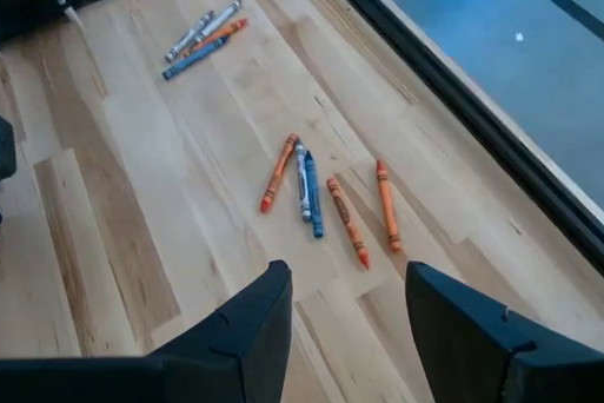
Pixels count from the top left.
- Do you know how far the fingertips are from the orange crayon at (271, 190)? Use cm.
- That's about 26.3 centimetres.
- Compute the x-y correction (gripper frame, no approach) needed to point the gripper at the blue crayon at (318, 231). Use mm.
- The sideways and vertical offset from the gripper's axis to the blue crayon at (318, 231) is 12 millimetres to the left and 81 millimetres down.
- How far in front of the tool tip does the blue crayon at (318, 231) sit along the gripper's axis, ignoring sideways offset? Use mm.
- Estimated 218 millimetres.
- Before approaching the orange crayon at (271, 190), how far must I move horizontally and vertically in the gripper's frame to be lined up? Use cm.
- Move 5.7 centimetres to the left and 5.3 centimetres down.
